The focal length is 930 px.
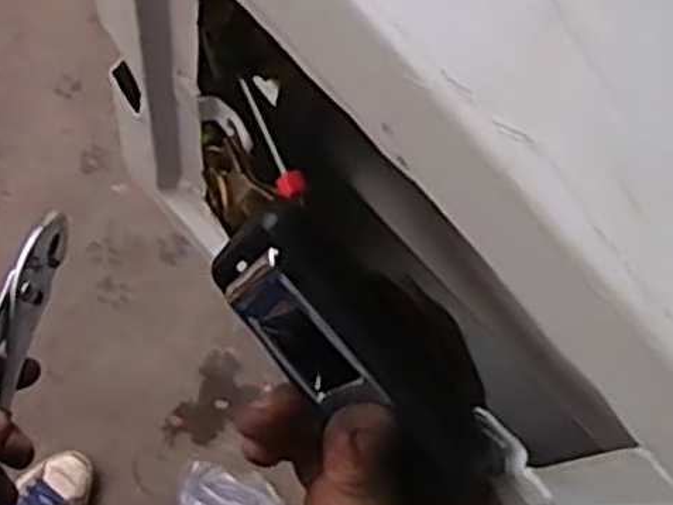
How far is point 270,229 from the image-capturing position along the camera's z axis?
0.276 m

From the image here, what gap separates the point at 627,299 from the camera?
15.7 cm

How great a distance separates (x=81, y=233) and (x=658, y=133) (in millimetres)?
1370

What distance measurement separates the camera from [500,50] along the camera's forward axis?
0.542 feet

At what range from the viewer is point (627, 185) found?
16.0cm

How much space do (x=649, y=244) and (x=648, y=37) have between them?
3.7 cm

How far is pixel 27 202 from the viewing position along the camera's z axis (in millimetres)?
1462

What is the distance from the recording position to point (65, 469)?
1.330 metres

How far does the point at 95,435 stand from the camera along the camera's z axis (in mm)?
1465

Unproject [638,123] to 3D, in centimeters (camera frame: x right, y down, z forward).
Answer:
(5.0, -2.1, 16.3)

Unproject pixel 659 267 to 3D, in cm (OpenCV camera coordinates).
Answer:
(5.1, 0.2, 15.7)

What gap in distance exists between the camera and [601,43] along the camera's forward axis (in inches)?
6.59

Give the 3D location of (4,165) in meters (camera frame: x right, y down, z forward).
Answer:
(-0.548, -0.144, 1.483)

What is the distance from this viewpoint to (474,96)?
0.163m
